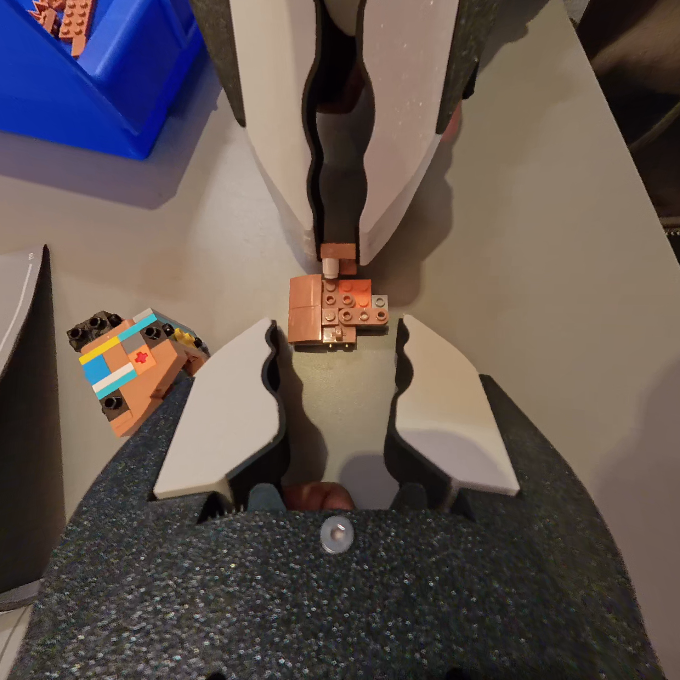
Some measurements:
The spot at (x=511, y=678) and the blue parts bin near (x=91, y=73): which of them is farther from the lens?
=> The blue parts bin near (x=91, y=73).
Checking: how far is the multicoloured lego build near (x=129, y=368) from the pale peg near (x=329, y=268)?
=> 9.0 centimetres.
Can you tell me whether the spot at (x=113, y=230) or the multicoloured lego build near (x=129, y=368) is closer to the camera?
=> The multicoloured lego build near (x=129, y=368).
Find the distance between the pale peg near (x=329, y=268) and the camera.
=> 13.1 centimetres.
what depth is the spot at (x=147, y=414) at
=> 10.8 centimetres.
